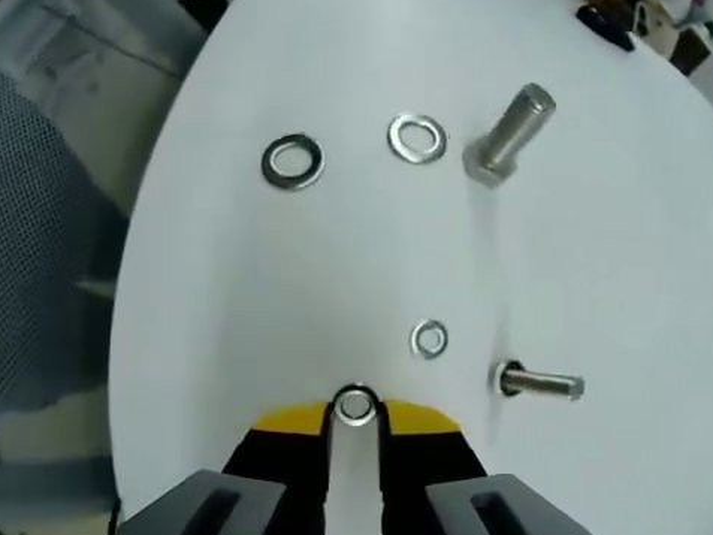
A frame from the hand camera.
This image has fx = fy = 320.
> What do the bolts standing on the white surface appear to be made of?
Shiny, silvery metal
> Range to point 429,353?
14.6 cm
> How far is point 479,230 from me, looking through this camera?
16.1 cm
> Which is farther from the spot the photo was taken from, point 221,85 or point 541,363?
point 221,85
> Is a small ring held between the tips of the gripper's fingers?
Yes, a small ring is held between the fingertips.
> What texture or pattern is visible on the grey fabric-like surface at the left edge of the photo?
A fine mesh pattern
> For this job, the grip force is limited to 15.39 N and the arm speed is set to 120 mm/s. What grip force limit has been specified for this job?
The specified grip force limit is 15.39 N.
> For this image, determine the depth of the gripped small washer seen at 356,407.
12.1 cm
